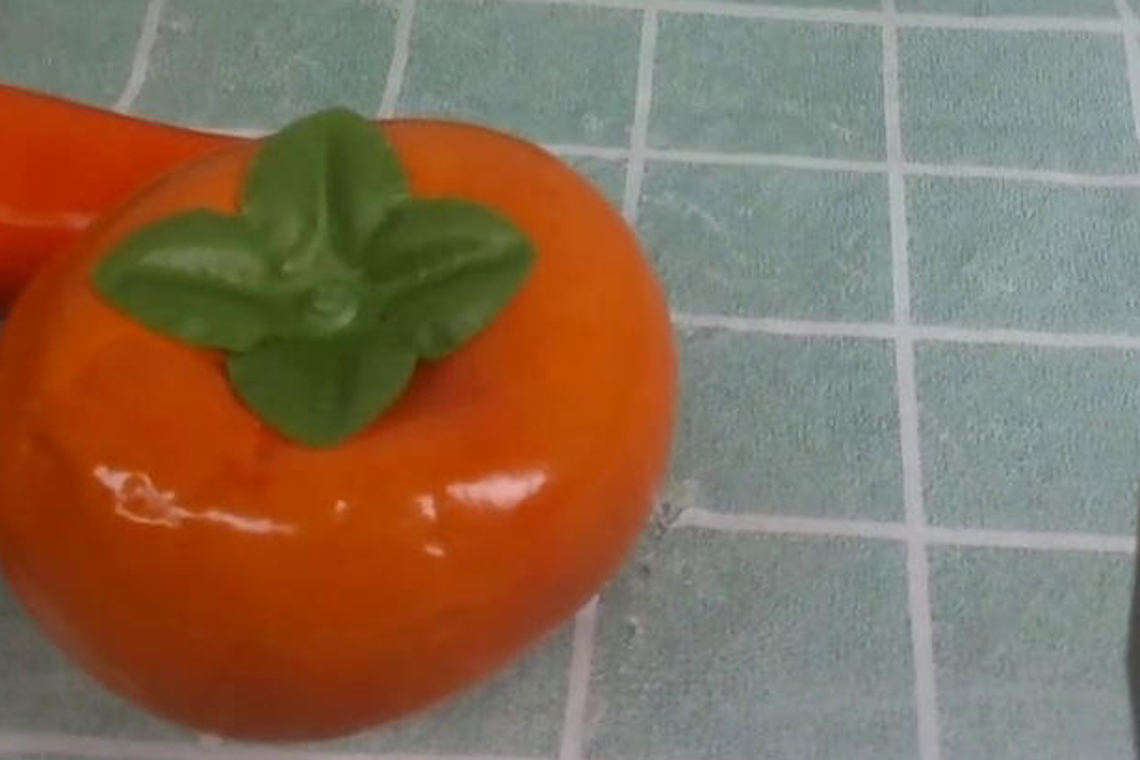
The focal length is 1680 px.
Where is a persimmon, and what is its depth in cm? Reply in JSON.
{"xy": [327, 391], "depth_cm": 19.6}
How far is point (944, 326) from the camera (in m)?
0.286
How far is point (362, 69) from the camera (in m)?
0.326
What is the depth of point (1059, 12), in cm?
34.9
